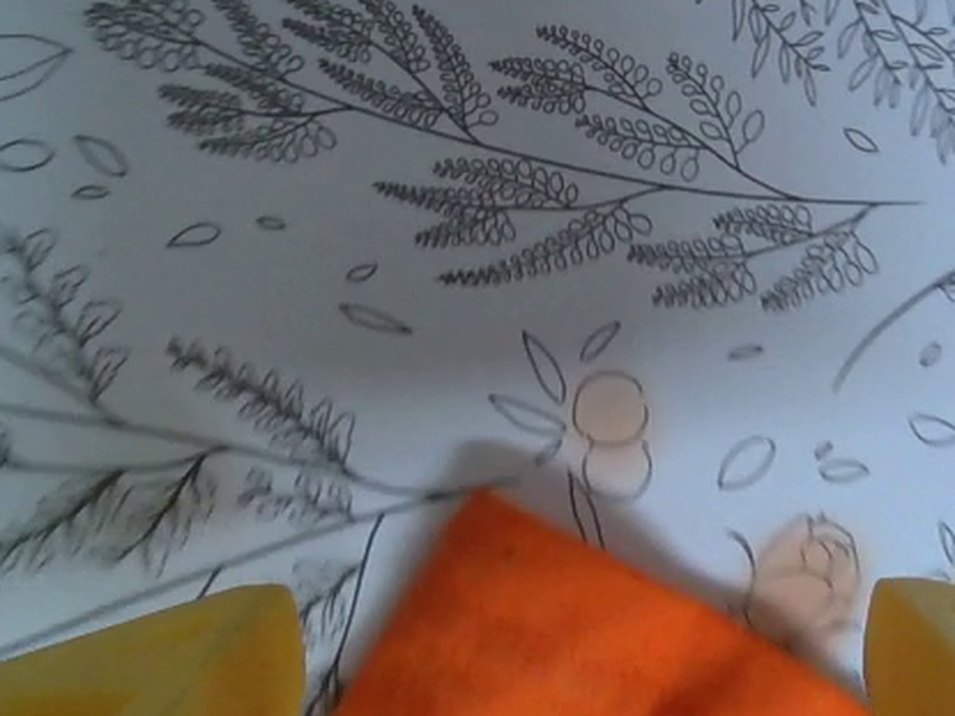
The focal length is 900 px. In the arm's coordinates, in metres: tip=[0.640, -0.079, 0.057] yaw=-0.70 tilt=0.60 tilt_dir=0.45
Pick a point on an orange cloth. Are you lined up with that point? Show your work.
Orange cloth: pixel (541, 701)
Spot straight below the gripper: (537, 578)
Gap right in the image ≈ 0.000 m
Gap up in the image ≈ -0.016 m
Image right, in the arm's axes = (cos(yaw), sin(yaw)) = (cos(-0.70), sin(-0.70)) = (0.765, -0.644)
Image up, in the arm's axes = (-sin(yaw), cos(yaw)) = (0.644, 0.765)
Move = gap right * image right + gap up * image up = 0.000 * (0.765, -0.644) + (-0.016) * (0.644, 0.765) = (-0.010, -0.012) m
Goal = tip + move = (0.640, -0.079) + (-0.010, -0.012) = (0.630, -0.091) m
Distance to move = sqrt((-0.010)^2 + (-0.012)^2) = 0.016 m
Lined up (within 0.02 m)? 0.016 < 0.02, so yes
